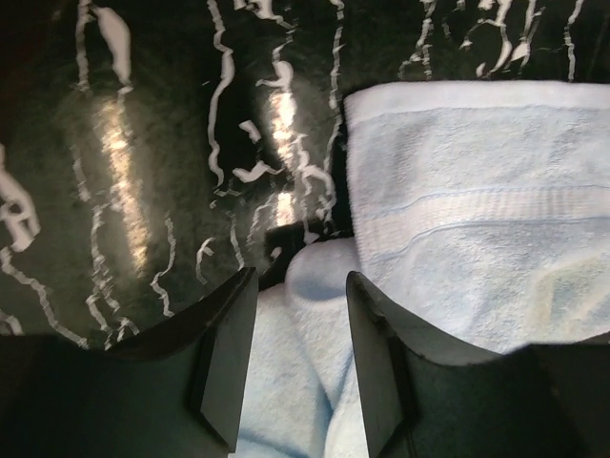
**Question:** Between the towel @ (477, 219) and the spot at pixel (44, 196), which is at greater depth? Answer in a sentence.
**Answer:** I think the towel @ (477, 219).

**Question:** Compute the depth of the spot at pixel (201, 269) in camera coordinates. Tell me briefly.
**Answer:** Depth: 202mm.

**Question:** Estimate the camera's range to the spot at pixel (424, 437). Tell me briefly.
**Answer:** Depth: 63mm.

**Question:** Need depth of the spot at pixel (171, 114) from the camera. Tell me briefly.
**Answer:** About 165mm.

**Question:** I need to know which of the spot at pixel (384, 311) and the spot at pixel (313, 186) is farther from the camera. Answer in a sentence.
**Answer:** It's the spot at pixel (313, 186).

